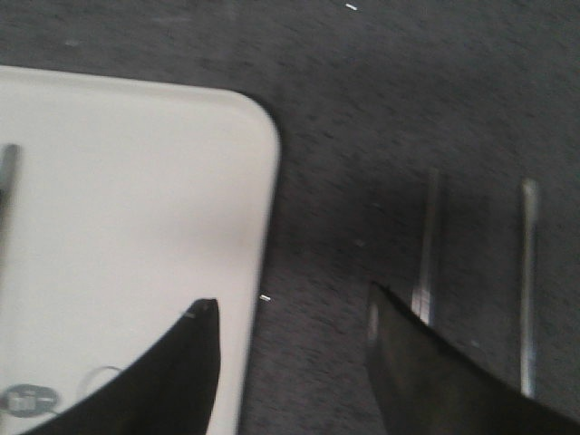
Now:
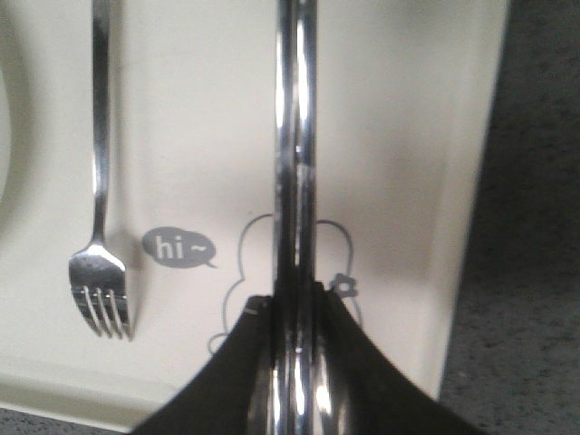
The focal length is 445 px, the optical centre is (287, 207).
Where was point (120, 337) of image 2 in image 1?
out of view
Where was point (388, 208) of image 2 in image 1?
hidden
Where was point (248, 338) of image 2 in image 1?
on the gripper
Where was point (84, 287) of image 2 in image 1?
out of view
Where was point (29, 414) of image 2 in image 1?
out of view
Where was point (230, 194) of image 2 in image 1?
[74, 354]
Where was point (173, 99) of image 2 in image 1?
[31, 286]
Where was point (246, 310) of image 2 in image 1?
on the gripper
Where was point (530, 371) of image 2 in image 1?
out of view
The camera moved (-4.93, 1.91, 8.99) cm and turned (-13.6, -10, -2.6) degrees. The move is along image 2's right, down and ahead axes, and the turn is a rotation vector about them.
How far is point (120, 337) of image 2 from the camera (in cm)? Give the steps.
Same point in image 1: out of view, so can't triangulate
Depth ≈ 20.3 cm
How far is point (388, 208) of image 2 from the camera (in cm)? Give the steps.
Same point in image 1: hidden, so can't triangulate
Depth ≈ 17.9 cm
